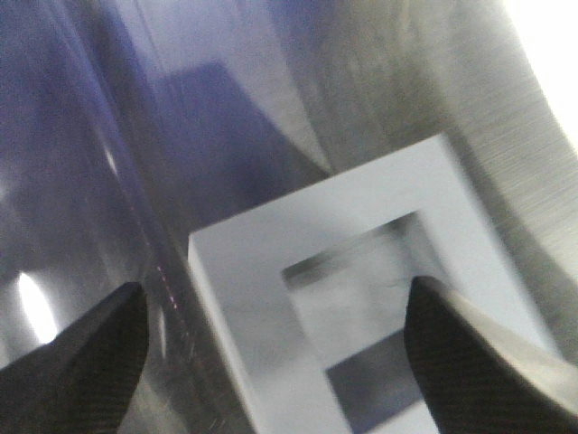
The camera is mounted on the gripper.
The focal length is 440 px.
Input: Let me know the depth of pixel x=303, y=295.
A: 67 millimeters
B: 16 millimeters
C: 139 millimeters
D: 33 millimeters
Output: C
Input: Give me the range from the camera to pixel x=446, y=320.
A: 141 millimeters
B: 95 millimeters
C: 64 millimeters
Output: B
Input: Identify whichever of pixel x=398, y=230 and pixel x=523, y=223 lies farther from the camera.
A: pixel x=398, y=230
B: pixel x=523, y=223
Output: B
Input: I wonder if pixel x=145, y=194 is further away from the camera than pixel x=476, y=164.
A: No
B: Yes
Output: A
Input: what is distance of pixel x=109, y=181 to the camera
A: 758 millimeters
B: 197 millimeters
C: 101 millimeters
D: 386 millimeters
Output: B
